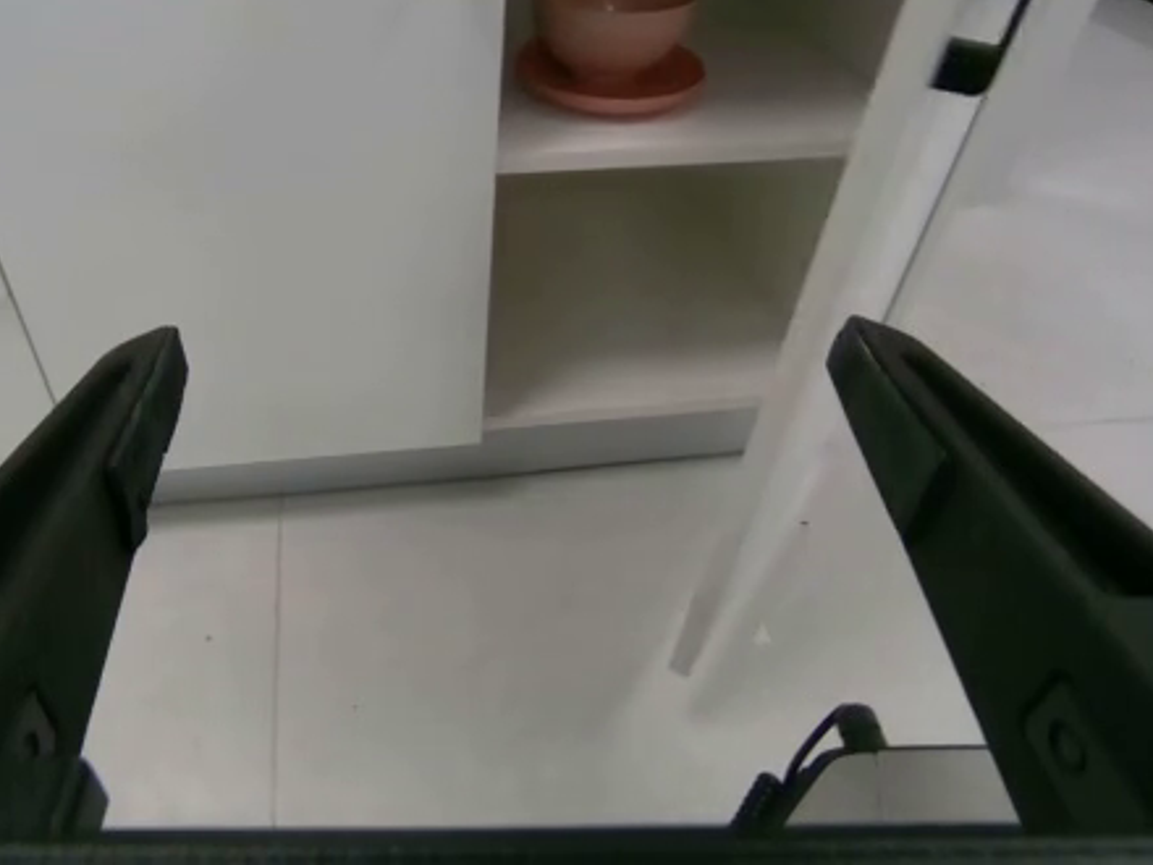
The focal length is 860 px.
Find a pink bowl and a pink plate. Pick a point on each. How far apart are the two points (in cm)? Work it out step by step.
Pink bowl: pixel (627, 22), depth ≈ 72.1 cm
Pink plate: pixel (669, 82), depth ≈ 75.7 cm
Difference in the image plane ≈ 5.8 cm
Depth difference = 75.7 - 72.1 = 3.6 cm
Straight-line distance = √(difference in the image plane² + depth difference²) = √(5.8² + 3.6²) = 6.8 cm
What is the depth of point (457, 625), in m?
0.838
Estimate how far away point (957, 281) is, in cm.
129.5
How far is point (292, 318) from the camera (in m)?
0.733
